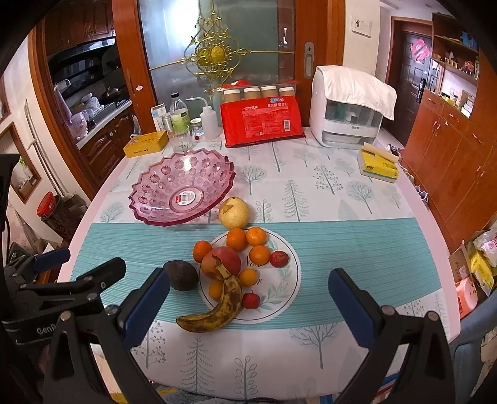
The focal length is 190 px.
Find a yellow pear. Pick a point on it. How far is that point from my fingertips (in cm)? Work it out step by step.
Where the fingertips would meet: pixel (250, 266), depth ≈ 12.9 cm
Yellow pear: pixel (234, 213), depth ≈ 38.2 cm
Forward = object depth - fingertip depth = 38.2 - 12.9 = 25.3 cm
Right of the fingertips ≈ -3.2 cm
Down from the fingertips ≈ -3.7 cm
Distance = √(forward² + right² + down²) = √(25.3² + (-3.2)² + (-3.7)²) = 25.8 cm
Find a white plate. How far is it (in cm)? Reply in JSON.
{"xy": [280, 286], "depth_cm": 33.5}
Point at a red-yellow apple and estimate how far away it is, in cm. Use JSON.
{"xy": [221, 263], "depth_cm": 29.3}
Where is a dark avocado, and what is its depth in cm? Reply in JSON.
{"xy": [181, 275], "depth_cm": 30.6}
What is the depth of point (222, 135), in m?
0.705
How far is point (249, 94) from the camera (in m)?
0.546
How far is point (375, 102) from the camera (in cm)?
43.6
